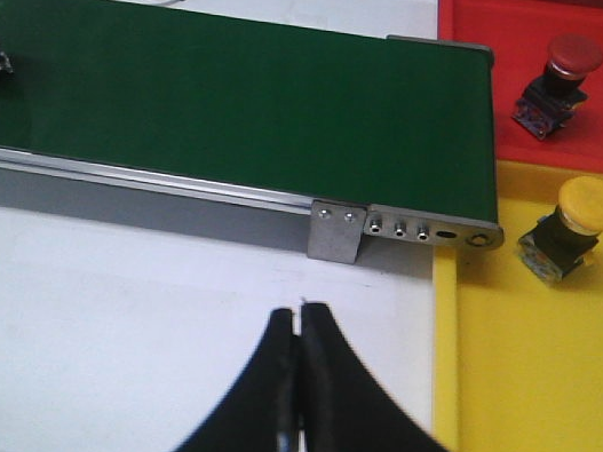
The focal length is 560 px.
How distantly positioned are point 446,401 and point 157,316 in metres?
0.183

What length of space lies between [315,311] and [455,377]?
0.795ft

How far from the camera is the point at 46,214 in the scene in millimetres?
402

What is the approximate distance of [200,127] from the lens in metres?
0.357

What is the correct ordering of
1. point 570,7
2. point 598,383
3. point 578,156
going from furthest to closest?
point 570,7
point 578,156
point 598,383

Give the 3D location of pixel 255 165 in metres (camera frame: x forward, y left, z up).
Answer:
(0.344, 0.028, 0.037)

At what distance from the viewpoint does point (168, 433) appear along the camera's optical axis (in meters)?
0.330

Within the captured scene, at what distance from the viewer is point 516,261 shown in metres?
0.394

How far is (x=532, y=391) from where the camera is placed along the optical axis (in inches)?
13.68

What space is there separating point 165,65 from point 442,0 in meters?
0.263

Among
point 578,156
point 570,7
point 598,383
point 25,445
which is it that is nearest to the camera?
point 25,445

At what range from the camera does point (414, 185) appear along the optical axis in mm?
341

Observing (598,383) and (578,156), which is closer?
(598,383)

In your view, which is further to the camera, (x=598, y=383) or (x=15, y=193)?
(x=15, y=193)

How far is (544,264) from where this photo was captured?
0.374 m

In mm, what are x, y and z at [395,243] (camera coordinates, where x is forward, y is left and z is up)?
(401, -66, -12)

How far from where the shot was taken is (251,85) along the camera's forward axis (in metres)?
0.379

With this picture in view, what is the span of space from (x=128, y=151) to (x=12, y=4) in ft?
0.561

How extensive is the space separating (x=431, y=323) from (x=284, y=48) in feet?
0.703

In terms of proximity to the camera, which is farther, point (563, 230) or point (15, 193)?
point (15, 193)

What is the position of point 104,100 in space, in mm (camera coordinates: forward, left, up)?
(366, 129, 83)

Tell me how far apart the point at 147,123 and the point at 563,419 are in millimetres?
309

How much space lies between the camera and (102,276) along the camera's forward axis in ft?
1.242
